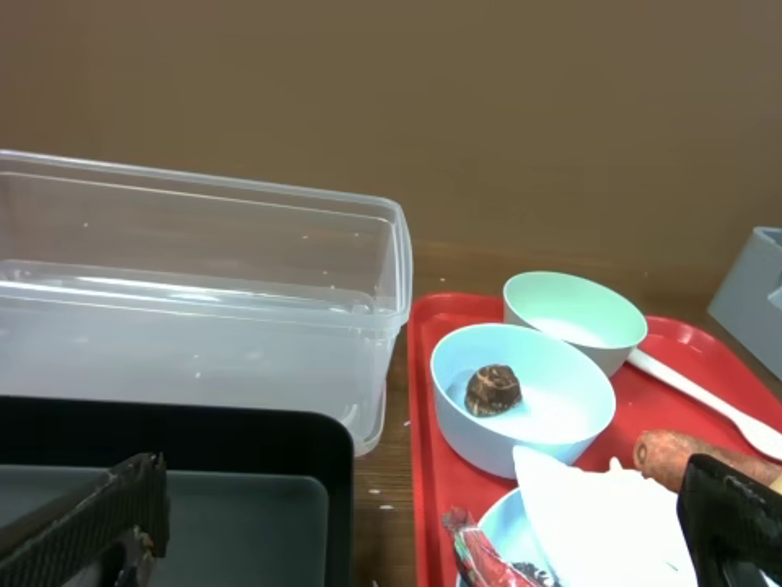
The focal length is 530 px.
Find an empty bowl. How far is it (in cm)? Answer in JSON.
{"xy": [574, 318], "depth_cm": 47.5}
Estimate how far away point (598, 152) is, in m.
0.60
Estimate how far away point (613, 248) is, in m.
0.67
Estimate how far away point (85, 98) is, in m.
0.52
